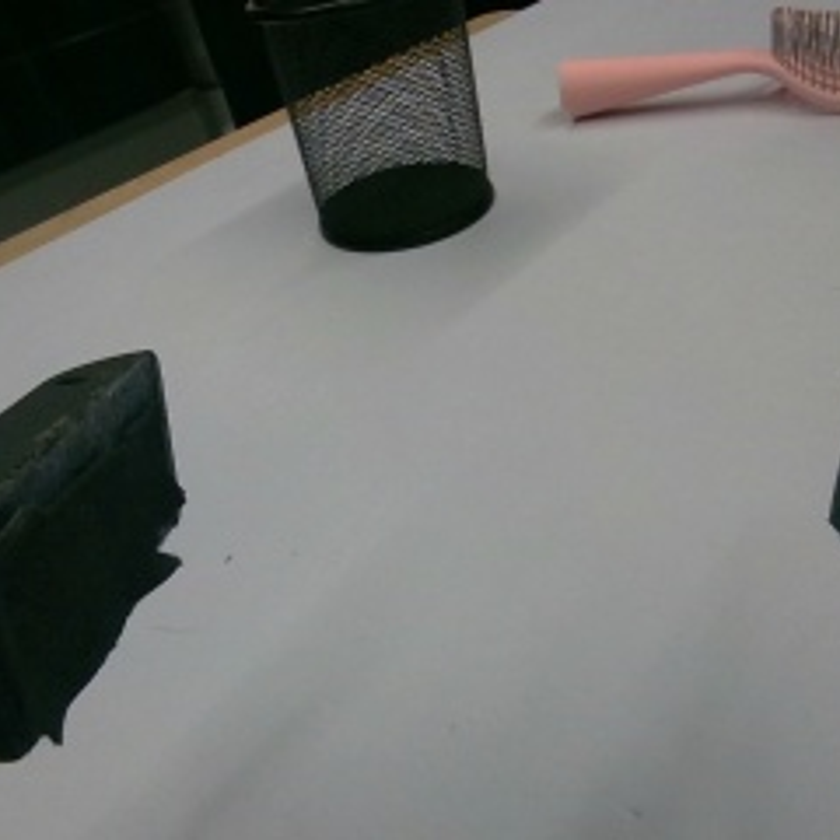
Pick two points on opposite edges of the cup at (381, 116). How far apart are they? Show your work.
Actual size ≈ 7.8 cm
Edges: (295, 129), (478, 103)
Size in the image = √((478 - 295)² + (129 - 103)²) = 185 px
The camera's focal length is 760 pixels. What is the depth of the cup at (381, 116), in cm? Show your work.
Depth = focal length × actual size / size in the image = 760 × 7.8 / 185 = 32.0 cm
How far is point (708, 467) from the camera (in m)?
0.196
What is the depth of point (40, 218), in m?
1.623
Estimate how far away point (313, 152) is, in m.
0.318
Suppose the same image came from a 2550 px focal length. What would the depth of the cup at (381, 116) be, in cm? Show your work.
Depth = focal length × actual size / size in the image = 2550 × 7.8 / 185 = 107.5 cm
